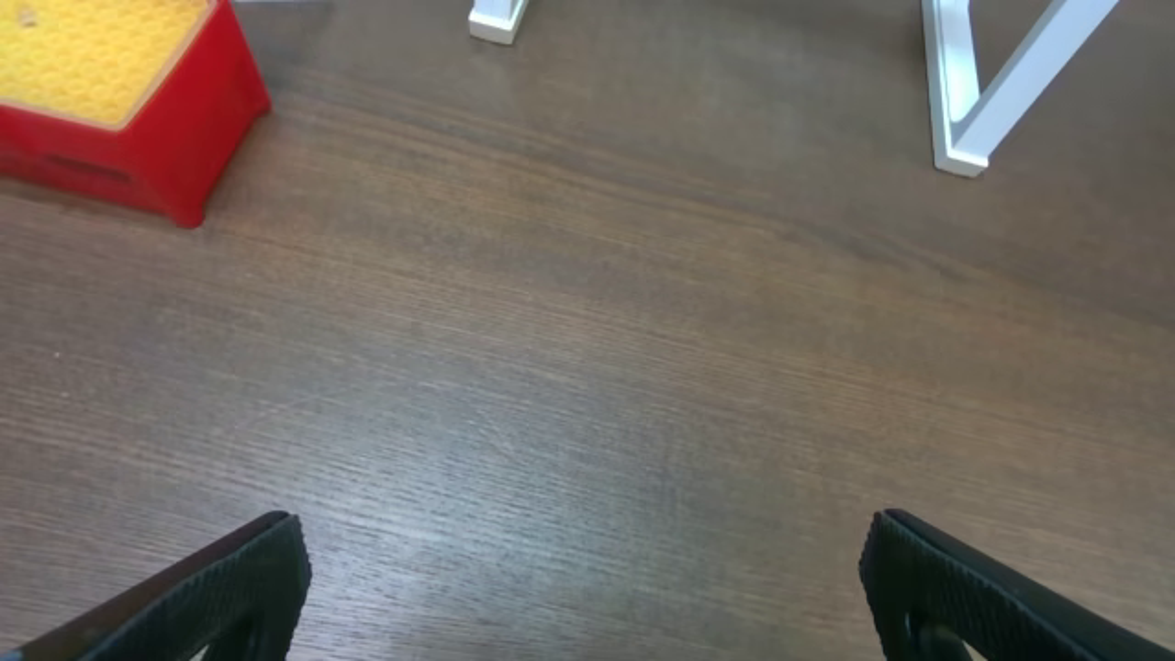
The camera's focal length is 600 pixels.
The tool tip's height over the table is 14.5cm.
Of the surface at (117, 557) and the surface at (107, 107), the surface at (117, 557) is lower.
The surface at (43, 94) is 5.9cm above the table.
